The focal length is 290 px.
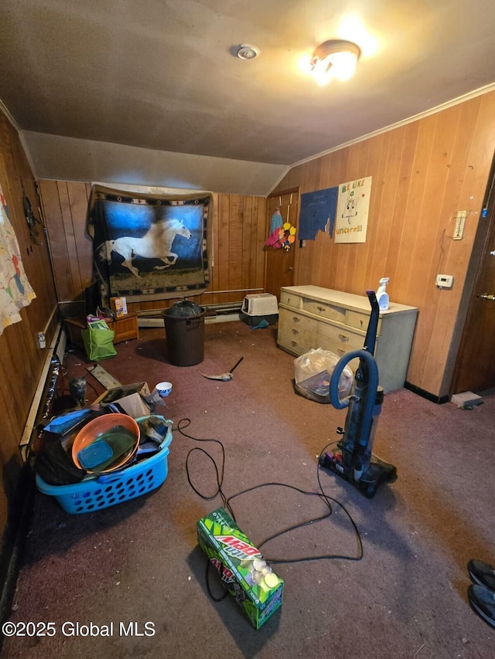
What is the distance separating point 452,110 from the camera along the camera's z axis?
6.72 feet

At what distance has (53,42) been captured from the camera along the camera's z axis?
1.48 metres

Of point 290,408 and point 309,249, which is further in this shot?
point 309,249

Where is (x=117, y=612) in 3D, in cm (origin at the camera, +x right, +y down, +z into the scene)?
(-46, 100, 103)

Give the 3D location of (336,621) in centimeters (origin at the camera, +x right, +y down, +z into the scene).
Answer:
(31, 102, 101)

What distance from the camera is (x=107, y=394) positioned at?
2.02 meters

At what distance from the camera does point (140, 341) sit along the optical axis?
368 centimetres

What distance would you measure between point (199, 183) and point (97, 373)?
9.30 ft

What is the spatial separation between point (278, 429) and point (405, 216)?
6.75ft

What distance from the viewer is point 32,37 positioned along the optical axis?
1.44m

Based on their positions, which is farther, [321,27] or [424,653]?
[321,27]

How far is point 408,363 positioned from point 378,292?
73 cm

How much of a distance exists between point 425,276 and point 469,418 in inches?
44.9

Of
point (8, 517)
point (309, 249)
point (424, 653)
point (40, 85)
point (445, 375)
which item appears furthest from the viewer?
point (309, 249)

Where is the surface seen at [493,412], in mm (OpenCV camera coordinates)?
(1918, 644, 2260)

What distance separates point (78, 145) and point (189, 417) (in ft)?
9.97

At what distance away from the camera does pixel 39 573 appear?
1.15 metres

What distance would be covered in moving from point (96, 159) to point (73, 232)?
94 cm

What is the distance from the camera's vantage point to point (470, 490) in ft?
5.07

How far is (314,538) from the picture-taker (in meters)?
1.29

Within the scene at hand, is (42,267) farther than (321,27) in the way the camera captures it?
Yes

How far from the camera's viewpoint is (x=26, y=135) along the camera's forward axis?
9.17ft

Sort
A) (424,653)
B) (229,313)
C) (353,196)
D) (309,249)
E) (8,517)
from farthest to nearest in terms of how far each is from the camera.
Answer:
(229,313) → (309,249) → (353,196) → (8,517) → (424,653)
